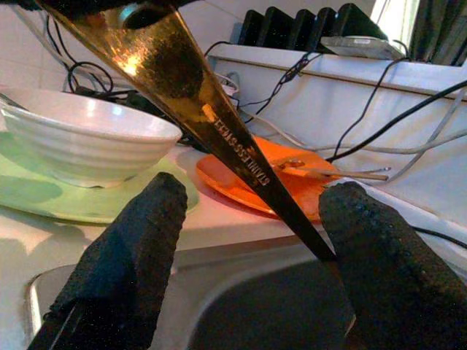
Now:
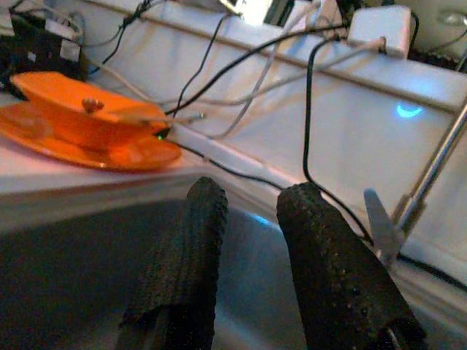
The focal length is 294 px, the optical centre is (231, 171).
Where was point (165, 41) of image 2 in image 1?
[319, 91]
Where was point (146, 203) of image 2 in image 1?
hidden
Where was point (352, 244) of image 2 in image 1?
on the gripper
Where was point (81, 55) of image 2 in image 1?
[238, 108]
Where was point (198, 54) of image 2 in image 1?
[358, 101]
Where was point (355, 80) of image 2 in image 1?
out of view
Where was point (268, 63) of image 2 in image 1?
[454, 106]
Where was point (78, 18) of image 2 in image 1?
[234, 77]
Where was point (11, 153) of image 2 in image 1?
[217, 203]
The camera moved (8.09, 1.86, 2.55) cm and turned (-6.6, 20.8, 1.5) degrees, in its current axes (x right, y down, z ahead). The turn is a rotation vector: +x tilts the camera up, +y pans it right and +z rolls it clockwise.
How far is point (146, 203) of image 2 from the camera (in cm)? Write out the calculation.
Match in image 1: hidden, so can't triangulate
Depth ≈ 31.1 cm
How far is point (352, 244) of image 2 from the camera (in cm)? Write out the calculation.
Match in image 1: it moves with the camera, so can't triangulate
Depth ≈ 6.8 cm
